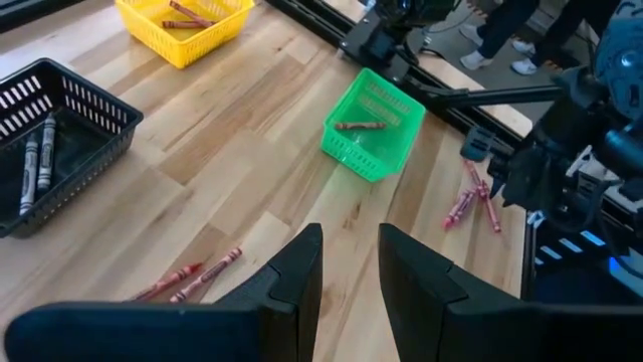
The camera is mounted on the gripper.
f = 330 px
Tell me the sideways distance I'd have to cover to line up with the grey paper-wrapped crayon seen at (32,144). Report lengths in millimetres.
Left: 296 millimetres.

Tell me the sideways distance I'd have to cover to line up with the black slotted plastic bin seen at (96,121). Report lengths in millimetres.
Left: 256 millimetres.

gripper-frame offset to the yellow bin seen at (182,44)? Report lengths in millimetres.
Left: 182 millimetres, up: 80 millimetres, forward: 328 millimetres.

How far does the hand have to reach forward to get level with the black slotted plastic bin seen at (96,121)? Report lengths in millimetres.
253 millimetres.

